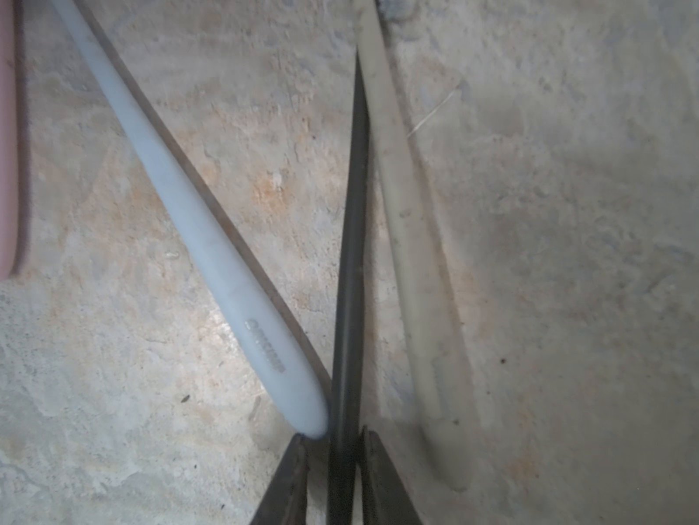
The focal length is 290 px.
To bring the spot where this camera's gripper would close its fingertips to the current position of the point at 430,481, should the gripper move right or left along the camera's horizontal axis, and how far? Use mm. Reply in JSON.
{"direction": "right", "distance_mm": 32}

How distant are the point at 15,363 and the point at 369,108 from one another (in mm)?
151

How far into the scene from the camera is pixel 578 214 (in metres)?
0.10

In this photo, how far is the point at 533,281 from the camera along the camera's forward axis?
100 mm

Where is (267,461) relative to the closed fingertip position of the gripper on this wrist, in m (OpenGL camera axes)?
(-0.024, -0.008, -0.004)

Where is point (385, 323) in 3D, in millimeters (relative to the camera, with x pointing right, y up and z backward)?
(12, -19, -99)

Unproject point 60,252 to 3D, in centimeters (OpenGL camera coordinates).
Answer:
(-10.4, 0.3, -10.0)

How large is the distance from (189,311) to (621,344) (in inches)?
5.66

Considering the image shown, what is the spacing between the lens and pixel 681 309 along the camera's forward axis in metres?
0.10

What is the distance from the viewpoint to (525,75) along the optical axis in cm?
10.2

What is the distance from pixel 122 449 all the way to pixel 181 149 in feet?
0.33

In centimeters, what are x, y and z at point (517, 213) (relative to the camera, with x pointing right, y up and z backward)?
(5.5, 1.4, -10.0)

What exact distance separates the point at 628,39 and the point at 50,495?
0.801ft

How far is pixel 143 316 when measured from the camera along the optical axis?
9.9cm

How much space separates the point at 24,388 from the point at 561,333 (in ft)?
0.62

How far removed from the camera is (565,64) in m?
0.10

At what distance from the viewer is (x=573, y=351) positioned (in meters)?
0.10

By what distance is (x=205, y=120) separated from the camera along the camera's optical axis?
0.334 ft

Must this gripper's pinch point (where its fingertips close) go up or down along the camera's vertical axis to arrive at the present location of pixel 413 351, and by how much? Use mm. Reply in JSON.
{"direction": "up", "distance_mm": 29}

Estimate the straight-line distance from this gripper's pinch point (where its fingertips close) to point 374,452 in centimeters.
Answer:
1.8

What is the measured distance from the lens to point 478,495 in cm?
9.6

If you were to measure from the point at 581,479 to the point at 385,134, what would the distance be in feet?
0.40
